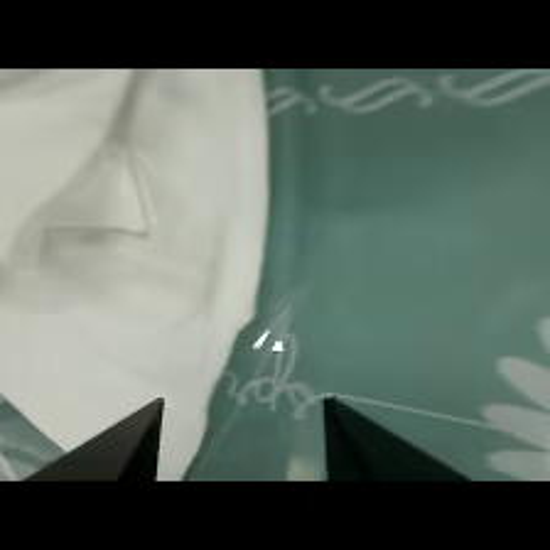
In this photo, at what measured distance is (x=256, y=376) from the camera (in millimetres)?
274

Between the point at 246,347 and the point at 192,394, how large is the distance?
0.188 feet

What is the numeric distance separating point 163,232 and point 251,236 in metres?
0.04

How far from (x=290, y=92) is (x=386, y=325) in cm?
9.3

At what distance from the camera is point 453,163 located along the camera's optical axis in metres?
0.17

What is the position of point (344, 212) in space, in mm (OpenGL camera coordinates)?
(38, 33, -200)

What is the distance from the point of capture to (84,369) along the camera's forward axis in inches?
13.52

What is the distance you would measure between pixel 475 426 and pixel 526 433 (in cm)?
1.8

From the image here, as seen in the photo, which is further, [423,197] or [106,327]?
[106,327]

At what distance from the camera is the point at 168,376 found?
1.016 feet

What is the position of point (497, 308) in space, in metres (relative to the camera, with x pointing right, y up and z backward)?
(0.088, -0.001, -0.191)

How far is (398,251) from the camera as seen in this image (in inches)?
7.78

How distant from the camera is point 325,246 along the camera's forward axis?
212 millimetres

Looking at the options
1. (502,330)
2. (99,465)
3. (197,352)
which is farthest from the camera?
(197,352)

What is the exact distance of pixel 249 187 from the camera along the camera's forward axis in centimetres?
21.6

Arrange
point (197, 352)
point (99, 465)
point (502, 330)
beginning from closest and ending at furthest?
1. point (99, 465)
2. point (502, 330)
3. point (197, 352)

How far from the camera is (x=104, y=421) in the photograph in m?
0.36

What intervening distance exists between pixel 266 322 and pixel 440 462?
0.394 feet

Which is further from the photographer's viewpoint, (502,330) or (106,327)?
(106,327)

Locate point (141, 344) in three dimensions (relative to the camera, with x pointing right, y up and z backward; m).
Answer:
(-0.053, -0.021, -0.305)

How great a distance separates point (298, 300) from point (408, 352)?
0.05 meters

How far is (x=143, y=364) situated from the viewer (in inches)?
12.38

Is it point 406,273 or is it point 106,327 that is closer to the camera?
point 406,273
